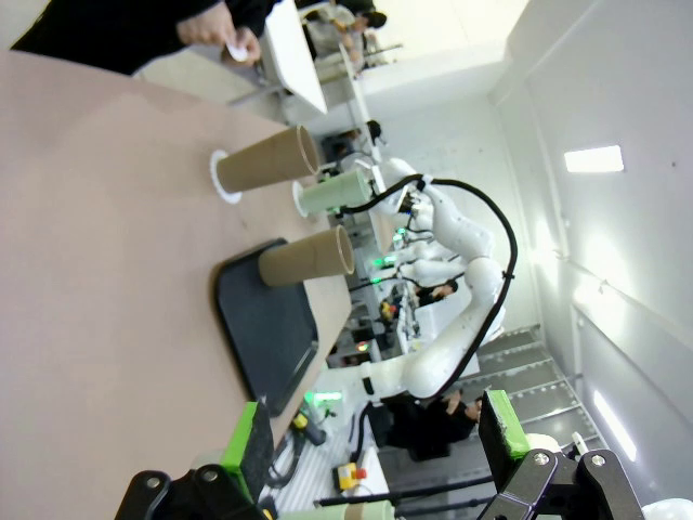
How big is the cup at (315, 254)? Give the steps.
True size ≈ 17.2 cm
Edge pixels: (259, 265), (352, 248)
Size in the image = √((352 - 259)² + (265 - 248)²) = 95 px
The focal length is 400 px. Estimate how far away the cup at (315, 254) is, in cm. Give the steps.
Depth = focal length · true size / size in the image = 400 · 17.2 / 95 = 72.4 cm
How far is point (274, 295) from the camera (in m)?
0.740
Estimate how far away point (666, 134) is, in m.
1.631
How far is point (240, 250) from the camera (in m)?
0.664
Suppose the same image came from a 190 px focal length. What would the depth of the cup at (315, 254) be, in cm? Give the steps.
Depth = focal length · true size / size in the image = 190 · 17.2 / 95 = 34.4 cm
